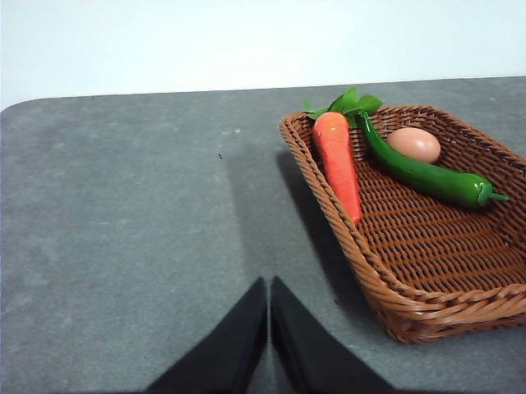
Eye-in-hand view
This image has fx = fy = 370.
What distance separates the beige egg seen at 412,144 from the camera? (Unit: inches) Depth: 16.0 in.
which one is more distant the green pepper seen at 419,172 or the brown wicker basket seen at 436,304 The green pepper sits farther back.
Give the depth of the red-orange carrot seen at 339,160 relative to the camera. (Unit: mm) Maybe 359 mm.
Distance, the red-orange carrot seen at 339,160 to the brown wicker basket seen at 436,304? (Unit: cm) Estimated: 19.0 cm.
